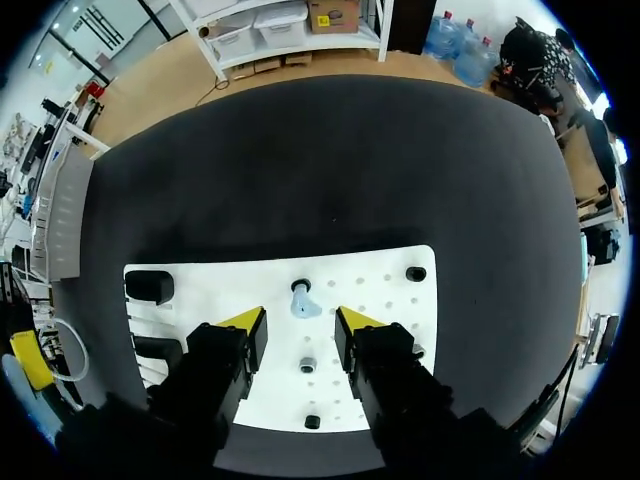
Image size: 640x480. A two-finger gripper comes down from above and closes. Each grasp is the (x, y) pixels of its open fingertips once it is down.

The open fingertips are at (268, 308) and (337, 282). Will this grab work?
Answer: Yes

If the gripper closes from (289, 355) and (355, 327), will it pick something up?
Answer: No

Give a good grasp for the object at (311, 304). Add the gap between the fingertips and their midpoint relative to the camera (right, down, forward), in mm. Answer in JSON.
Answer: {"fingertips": [[277, 309], [330, 289]], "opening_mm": 39, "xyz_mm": [-3, 45, 138]}

